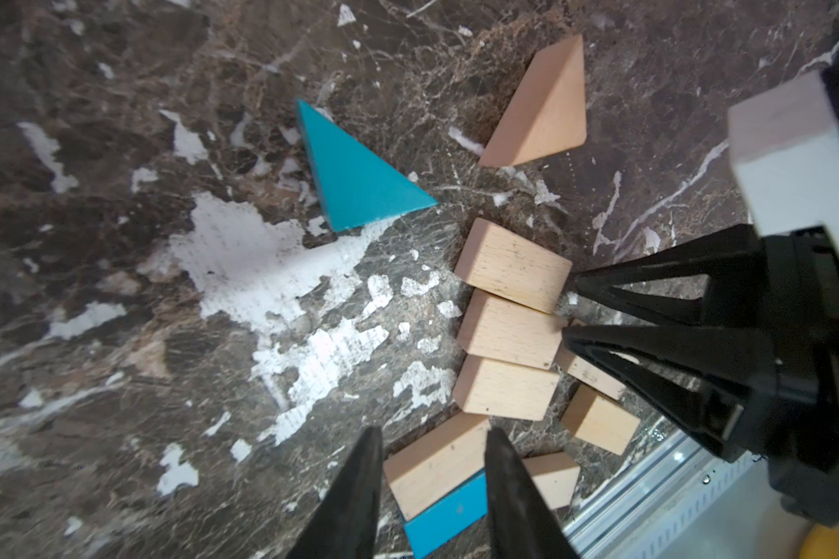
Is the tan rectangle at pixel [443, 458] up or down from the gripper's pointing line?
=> Down
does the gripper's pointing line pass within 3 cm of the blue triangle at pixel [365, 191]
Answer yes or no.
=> No
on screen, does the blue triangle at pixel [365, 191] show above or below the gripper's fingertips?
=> Above
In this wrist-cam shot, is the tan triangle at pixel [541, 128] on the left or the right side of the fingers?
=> right
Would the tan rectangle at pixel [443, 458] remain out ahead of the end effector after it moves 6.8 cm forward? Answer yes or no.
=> No
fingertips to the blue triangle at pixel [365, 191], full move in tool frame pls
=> Left by 2.4 cm, up by 5.3 cm, forward by 5.1 cm
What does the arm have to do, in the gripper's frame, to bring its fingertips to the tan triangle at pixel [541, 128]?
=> Right by 4.4 cm, up by 6.8 cm, forward by 8.4 cm
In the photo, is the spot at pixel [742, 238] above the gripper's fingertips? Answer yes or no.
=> Yes
